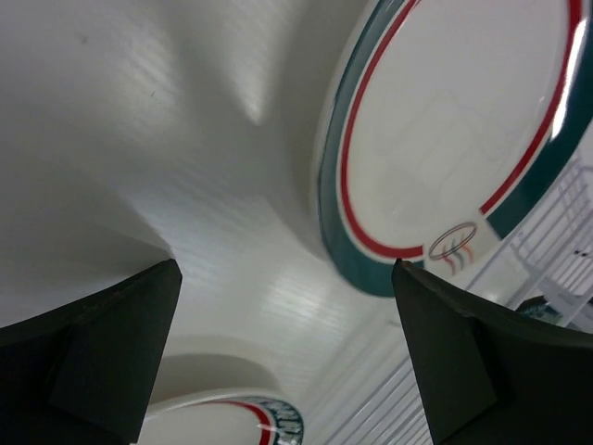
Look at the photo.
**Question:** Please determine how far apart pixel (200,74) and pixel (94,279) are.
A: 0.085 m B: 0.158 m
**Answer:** A

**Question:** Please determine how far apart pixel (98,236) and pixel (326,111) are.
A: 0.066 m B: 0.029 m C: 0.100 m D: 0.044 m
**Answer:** C

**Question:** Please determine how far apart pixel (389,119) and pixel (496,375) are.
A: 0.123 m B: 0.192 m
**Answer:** A

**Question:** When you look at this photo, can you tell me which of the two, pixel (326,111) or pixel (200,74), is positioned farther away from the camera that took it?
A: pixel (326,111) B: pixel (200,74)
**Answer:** A

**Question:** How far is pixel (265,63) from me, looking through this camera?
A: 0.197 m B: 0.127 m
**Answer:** B

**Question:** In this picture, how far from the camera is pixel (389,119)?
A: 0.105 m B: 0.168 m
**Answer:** B

